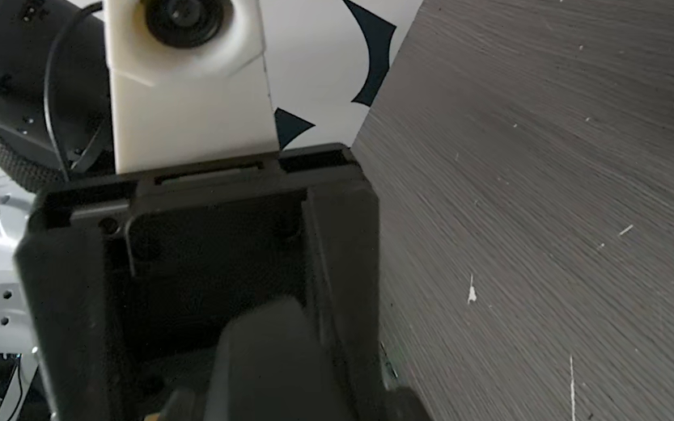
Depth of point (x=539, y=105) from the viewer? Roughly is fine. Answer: Looks like 0.42 m.
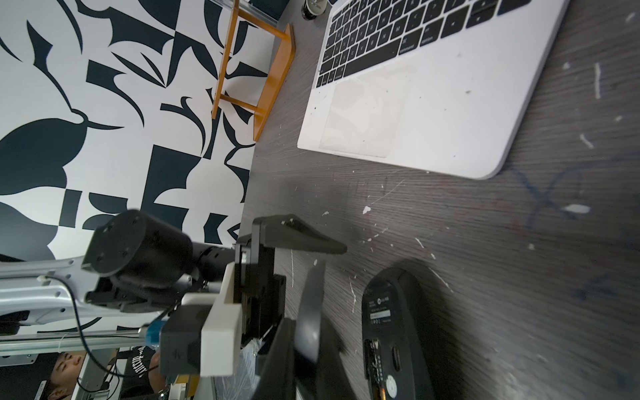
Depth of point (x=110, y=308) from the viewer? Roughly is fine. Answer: Looks like 0.26 m.
